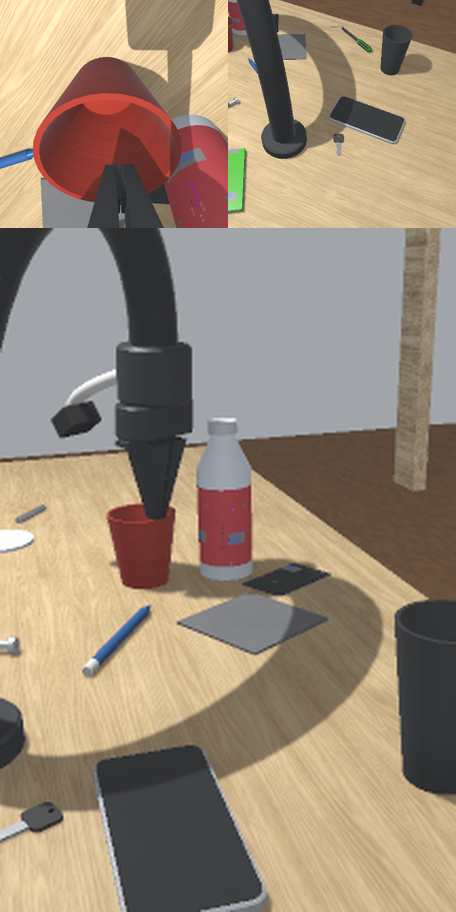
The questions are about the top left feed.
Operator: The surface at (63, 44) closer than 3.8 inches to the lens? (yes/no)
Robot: no
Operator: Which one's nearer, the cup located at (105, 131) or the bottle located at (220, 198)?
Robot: Pretty sure it's the bottle.
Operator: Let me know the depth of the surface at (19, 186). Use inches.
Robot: Roughly 9.1 inches.
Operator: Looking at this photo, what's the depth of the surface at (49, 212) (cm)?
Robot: Estimated at 25.3 centimeters.
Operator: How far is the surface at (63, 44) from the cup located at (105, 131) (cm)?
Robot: Around 6.9 centimeters, point to point.
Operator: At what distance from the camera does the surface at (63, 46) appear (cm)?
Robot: Approximately 15.1 centimeters.
